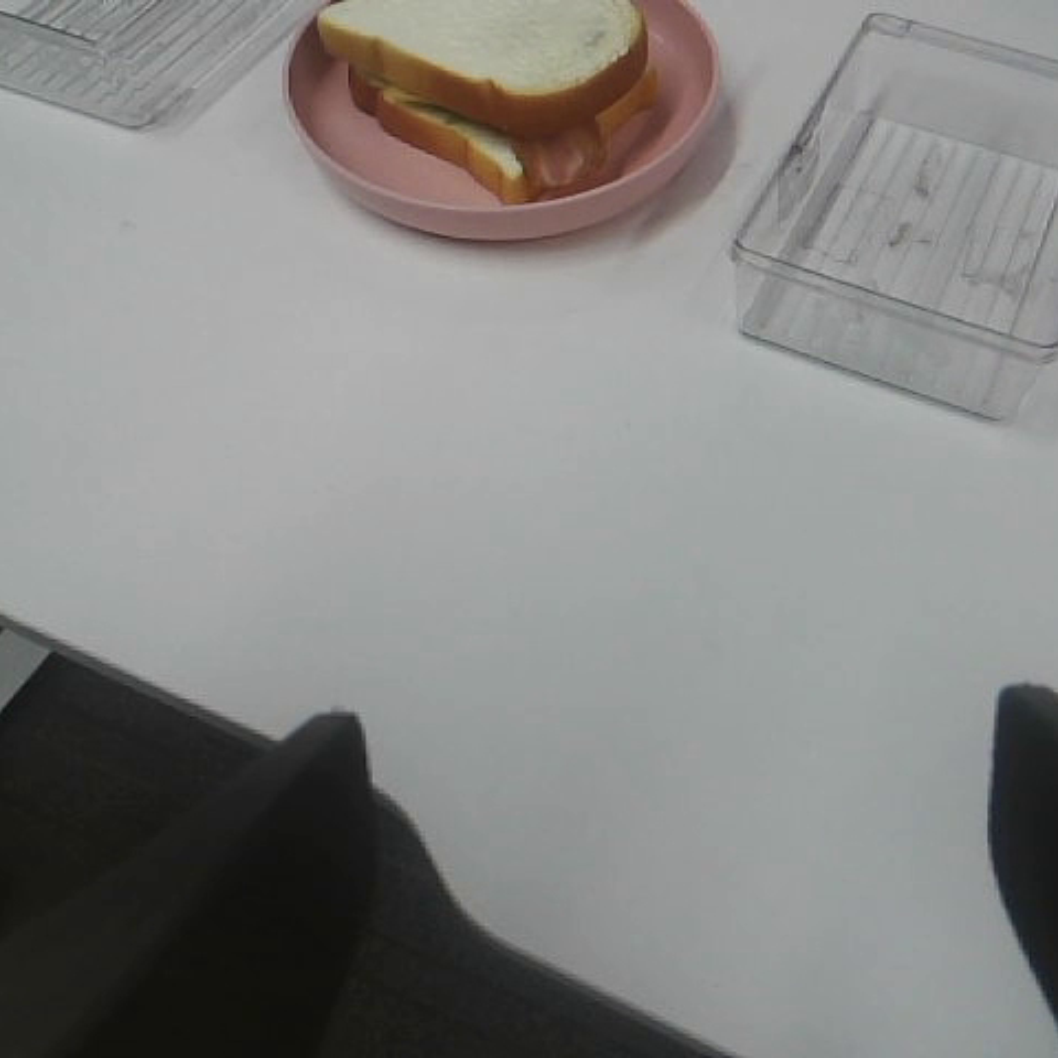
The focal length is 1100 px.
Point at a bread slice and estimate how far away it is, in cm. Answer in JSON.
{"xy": [525, 67], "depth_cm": 48.3}
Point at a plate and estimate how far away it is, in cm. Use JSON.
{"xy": [424, 192], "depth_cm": 50.9}
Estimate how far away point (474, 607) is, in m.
0.391
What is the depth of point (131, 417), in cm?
43.4
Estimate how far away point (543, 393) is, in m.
0.449
